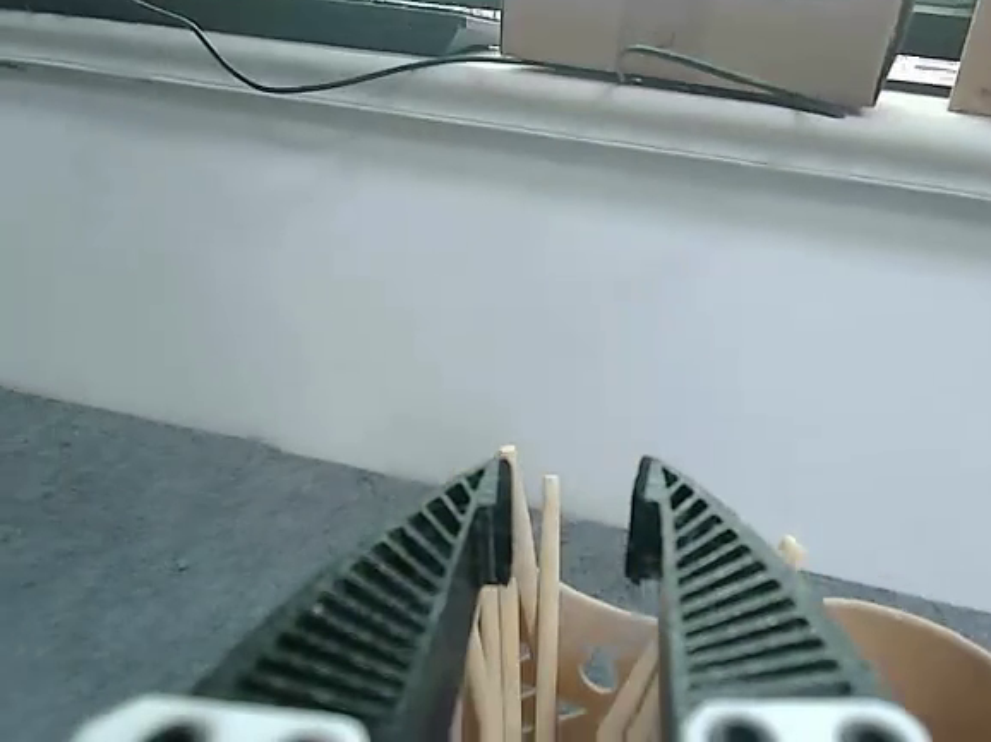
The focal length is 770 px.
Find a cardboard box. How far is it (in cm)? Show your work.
Position in the image: (816, 38)
Opposite edges: (503, 8), (897, 47)
Apparent size = sqrt((897 - 503)^2 + (47 - 8)^2) = 396 px
True size ≈ 17.6 cm
Distance = focal length * true size / apparent size = 770 * 17.6 / 396 = 34.2 cm
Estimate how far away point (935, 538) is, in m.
0.440
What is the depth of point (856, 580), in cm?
46.4
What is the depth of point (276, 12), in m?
0.398
